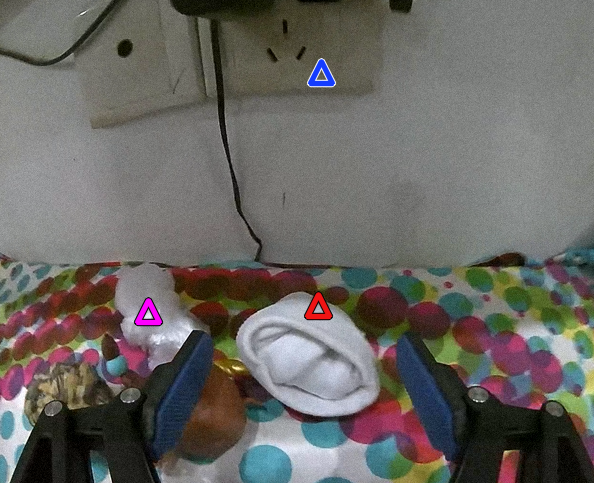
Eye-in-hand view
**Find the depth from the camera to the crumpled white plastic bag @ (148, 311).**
~0.139 m

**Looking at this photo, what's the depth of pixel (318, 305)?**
~0.122 m

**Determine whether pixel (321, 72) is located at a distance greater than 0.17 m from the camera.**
no

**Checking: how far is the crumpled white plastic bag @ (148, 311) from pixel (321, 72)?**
~0.148 m

